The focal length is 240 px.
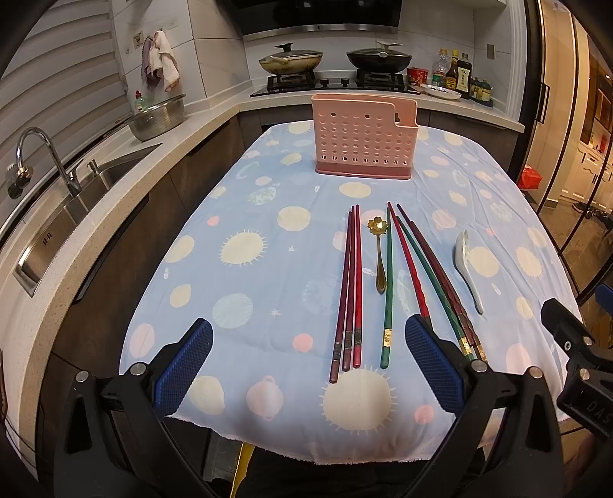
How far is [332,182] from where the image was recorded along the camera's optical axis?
0.405 m

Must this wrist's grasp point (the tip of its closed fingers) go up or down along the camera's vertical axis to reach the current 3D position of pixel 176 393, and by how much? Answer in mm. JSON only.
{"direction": "down", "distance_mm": 21}

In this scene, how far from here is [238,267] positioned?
0.288 m

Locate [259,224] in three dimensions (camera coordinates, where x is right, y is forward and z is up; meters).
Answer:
(-0.069, 0.342, 0.035)

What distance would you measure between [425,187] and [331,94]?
0.240m

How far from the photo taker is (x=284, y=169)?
0.450 metres

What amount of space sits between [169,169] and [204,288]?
16.00 inches

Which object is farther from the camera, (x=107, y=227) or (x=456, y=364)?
(x=107, y=227)

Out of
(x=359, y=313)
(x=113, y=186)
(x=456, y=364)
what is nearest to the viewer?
(x=456, y=364)

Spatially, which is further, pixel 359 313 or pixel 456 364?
pixel 359 313

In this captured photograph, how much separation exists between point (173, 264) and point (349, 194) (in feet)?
0.968

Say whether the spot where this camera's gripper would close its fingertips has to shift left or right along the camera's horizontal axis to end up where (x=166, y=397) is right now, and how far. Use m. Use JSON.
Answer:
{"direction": "left", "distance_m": 0.049}

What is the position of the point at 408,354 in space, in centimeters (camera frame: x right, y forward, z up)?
(9.9, 19.6, -10.3)

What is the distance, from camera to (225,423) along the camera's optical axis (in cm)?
16.3

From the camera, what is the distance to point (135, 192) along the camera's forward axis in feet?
1.292

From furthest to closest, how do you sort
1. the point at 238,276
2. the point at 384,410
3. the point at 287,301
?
the point at 238,276 > the point at 287,301 > the point at 384,410

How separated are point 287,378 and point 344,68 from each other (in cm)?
151.0

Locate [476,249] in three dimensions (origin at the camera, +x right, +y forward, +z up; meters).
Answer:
(0.243, 0.274, -0.002)

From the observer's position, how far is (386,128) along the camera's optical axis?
340mm

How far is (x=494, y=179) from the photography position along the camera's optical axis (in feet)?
1.324

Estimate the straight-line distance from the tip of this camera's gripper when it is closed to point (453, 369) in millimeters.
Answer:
86

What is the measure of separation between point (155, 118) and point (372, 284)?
878mm

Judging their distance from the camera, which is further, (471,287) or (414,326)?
(471,287)

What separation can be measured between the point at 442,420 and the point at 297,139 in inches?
24.52

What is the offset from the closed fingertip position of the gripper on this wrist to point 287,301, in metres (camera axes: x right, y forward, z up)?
(-0.021, 0.120, -0.023)

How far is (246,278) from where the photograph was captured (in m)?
0.277

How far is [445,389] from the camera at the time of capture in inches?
2.57
